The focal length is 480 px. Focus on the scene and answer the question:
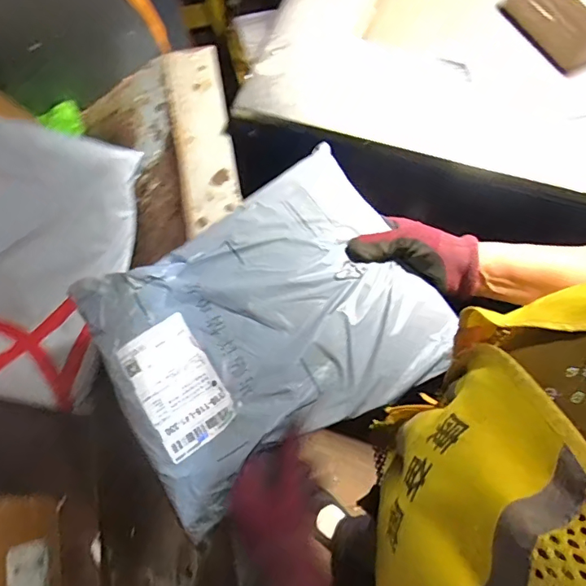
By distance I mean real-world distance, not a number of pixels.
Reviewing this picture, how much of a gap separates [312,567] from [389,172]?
0.44m

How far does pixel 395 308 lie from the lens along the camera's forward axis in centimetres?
45.9

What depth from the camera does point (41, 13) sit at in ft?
2.05

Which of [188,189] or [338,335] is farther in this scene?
[188,189]

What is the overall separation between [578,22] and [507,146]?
26.6cm

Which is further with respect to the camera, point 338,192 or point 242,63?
point 242,63

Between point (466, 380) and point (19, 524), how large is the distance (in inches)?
17.27

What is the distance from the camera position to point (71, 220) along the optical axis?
591 mm

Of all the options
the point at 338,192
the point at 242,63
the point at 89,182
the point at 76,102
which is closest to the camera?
the point at 338,192

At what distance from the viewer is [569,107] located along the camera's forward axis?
0.73 meters

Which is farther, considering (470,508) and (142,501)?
(142,501)

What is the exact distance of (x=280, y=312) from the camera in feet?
1.53

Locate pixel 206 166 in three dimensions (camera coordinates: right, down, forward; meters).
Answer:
(-0.114, -0.166, 0.630)

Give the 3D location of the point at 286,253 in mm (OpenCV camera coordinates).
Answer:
(-6, -40, 483)

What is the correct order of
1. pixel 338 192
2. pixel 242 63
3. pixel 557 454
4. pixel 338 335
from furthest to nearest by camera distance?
pixel 242 63, pixel 338 192, pixel 338 335, pixel 557 454

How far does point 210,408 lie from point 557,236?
467 millimetres

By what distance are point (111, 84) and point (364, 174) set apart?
43.4cm

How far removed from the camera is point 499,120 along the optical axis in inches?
32.23

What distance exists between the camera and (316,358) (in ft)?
1.45

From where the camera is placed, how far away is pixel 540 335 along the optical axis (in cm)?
31.1

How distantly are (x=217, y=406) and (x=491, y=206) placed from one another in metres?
0.41

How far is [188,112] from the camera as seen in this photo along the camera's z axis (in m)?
0.67

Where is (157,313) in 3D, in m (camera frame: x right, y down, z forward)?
(-0.139, 0.021, 0.495)
